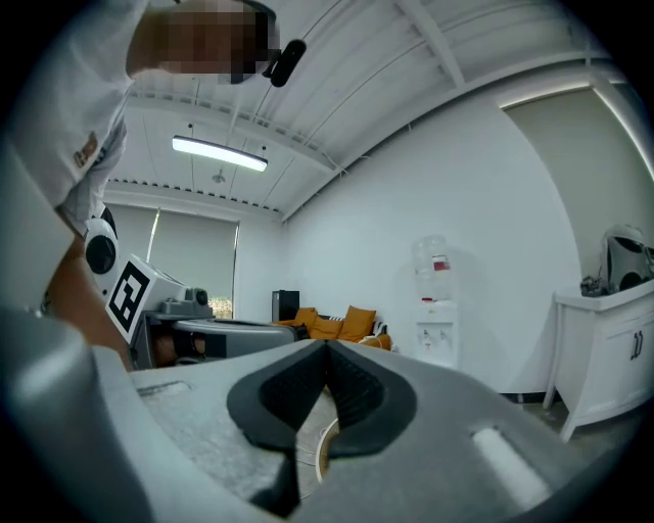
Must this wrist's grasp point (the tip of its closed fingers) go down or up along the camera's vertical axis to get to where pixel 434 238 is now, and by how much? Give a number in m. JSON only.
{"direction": "up", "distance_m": 0.226}

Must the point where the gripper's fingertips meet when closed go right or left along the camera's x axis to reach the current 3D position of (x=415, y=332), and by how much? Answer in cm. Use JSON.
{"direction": "right", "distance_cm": 62.3}

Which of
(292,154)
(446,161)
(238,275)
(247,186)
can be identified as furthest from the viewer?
(238,275)

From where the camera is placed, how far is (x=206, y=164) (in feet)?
5.908

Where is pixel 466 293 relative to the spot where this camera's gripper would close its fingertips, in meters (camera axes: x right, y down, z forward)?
(1.074, 0.192, 0.835)

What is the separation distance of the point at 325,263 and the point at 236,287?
6.266 ft

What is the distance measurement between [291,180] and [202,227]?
2.045 m

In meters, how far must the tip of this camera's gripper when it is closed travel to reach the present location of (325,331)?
1.893

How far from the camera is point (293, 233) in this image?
3.297 m

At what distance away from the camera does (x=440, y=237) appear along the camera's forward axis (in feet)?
3.213

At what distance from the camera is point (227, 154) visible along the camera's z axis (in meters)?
1.372

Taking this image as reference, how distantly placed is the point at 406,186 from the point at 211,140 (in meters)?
2.554

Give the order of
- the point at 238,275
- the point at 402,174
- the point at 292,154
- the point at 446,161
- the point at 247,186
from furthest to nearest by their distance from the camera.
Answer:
the point at 238,275, the point at 247,186, the point at 292,154, the point at 402,174, the point at 446,161

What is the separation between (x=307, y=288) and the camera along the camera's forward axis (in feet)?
8.748

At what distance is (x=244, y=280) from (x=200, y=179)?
6.866 feet

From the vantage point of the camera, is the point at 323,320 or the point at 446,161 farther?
the point at 323,320

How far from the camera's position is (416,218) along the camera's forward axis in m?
1.339

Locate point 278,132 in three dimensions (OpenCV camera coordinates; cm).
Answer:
(-64.0, -166.4, 157.2)

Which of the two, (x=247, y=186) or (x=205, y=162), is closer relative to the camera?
(x=205, y=162)

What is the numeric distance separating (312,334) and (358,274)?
99.2 cm

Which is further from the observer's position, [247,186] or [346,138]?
[247,186]

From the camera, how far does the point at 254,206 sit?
310.7 cm

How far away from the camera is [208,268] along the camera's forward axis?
8.443 feet

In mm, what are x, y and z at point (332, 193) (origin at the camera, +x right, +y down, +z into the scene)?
(68, -1126, 2396)

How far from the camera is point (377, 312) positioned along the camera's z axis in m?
1.567

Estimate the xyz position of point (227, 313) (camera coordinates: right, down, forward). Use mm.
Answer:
(-2002, 1011, 2646)

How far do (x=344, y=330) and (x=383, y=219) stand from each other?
4.334 ft
